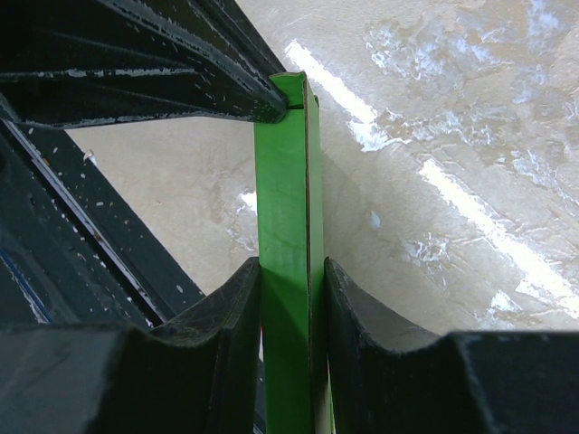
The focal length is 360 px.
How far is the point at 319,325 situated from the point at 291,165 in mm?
57

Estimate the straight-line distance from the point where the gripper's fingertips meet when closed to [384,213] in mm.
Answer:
74

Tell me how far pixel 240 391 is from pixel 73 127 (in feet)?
0.30

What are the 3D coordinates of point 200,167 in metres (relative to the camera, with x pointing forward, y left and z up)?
(0.229, 0.062, 0.035)

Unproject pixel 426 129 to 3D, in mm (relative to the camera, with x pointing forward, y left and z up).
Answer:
(192, -71, 50)

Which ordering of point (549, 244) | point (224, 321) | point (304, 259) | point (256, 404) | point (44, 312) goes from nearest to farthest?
point (224, 321)
point (304, 259)
point (549, 244)
point (256, 404)
point (44, 312)

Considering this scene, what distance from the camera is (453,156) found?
18.9 cm

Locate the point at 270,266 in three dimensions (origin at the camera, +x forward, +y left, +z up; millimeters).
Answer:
(125, 9, -15)

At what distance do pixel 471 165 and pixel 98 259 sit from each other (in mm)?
245

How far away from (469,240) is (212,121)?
0.17 m

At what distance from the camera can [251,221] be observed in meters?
0.22

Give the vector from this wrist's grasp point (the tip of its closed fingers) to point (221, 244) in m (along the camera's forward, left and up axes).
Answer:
(0.075, 0.046, 0.004)

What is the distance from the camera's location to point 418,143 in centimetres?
19.4

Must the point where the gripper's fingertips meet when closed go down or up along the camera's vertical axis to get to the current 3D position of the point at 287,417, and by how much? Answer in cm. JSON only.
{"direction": "down", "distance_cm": 4.8}

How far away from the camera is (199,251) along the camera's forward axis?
22.8cm

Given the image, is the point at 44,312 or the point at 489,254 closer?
the point at 489,254

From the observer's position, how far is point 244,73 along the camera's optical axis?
0.10 meters

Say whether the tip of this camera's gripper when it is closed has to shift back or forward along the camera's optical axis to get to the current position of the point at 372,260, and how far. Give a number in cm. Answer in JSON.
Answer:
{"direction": "forward", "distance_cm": 5.0}

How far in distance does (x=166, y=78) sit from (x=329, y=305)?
0.08 metres

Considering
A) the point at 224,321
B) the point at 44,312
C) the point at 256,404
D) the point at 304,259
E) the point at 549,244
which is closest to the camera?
the point at 224,321

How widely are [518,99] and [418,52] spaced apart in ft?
0.19

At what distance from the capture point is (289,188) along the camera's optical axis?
122 mm

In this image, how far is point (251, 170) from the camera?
22.0 centimetres

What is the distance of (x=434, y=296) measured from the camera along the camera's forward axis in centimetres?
19.0

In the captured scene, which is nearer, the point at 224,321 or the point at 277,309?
the point at 224,321

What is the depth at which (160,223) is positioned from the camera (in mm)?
236
